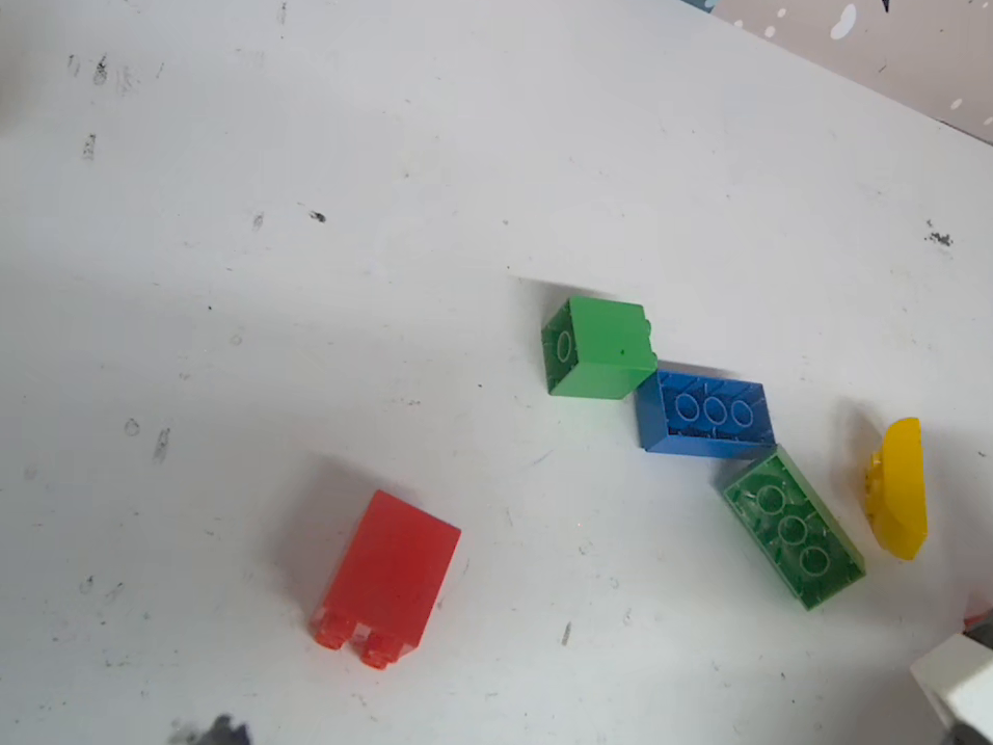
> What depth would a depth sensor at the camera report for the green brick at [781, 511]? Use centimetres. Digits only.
32.5
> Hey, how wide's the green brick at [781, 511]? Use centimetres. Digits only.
3.4
